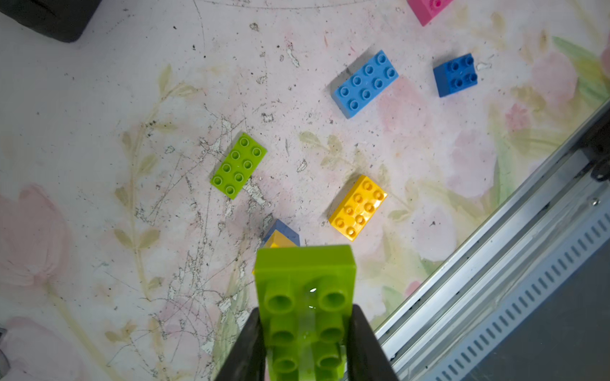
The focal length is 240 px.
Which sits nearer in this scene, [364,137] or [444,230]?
[364,137]

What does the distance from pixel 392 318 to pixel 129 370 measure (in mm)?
325

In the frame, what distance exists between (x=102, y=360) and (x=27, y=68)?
1.027 feet

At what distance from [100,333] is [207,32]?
344 mm

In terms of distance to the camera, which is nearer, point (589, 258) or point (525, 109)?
point (525, 109)

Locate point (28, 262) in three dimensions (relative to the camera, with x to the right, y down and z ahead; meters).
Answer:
(-0.308, 0.075, 0.269)

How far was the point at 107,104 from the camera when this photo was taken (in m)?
0.252

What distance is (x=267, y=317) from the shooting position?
0.267 feet

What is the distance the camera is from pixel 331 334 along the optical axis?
0.085 metres

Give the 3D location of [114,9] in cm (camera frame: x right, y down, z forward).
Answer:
(-19.3, -17.2, 24.0)

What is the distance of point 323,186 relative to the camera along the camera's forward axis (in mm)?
279

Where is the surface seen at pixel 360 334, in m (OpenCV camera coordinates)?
(0.018, 0.043, 0.078)

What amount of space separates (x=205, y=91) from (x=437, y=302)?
1.191 ft

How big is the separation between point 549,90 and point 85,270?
0.571m

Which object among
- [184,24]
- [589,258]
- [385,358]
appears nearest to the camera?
[385,358]

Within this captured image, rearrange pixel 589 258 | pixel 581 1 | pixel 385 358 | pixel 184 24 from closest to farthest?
pixel 385 358 < pixel 184 24 < pixel 581 1 < pixel 589 258

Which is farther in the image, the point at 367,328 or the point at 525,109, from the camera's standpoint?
the point at 525,109

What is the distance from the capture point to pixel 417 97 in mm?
272

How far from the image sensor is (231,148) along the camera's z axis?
26.6 cm

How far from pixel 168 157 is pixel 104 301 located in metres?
0.175

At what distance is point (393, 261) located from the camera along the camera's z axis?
0.976 feet

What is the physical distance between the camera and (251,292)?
29.1 cm

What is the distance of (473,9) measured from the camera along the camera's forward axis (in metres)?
0.262
